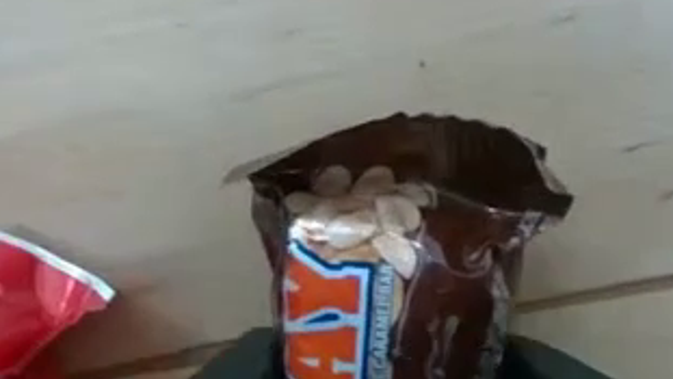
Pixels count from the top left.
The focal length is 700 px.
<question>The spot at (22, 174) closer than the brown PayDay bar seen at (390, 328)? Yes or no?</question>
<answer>No.</answer>
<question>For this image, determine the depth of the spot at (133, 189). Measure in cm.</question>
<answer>11 cm.</answer>
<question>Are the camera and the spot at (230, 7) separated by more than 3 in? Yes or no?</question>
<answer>Yes.</answer>
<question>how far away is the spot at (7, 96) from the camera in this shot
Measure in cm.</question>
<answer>11 cm.</answer>
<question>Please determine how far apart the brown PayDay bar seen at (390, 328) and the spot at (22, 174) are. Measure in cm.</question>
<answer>7 cm.</answer>
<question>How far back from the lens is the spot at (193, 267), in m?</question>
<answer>0.11 m.</answer>
